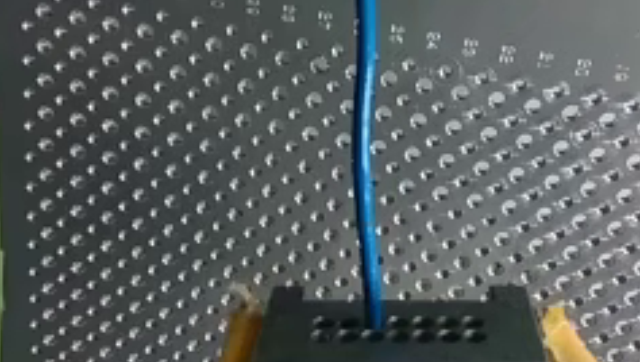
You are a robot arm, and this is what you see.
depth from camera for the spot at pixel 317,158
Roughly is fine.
approx. 47 cm

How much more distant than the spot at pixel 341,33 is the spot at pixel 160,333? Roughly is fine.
approx. 10 cm

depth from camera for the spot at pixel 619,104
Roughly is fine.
approx. 42 cm

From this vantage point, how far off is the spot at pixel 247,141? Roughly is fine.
approx. 48 cm

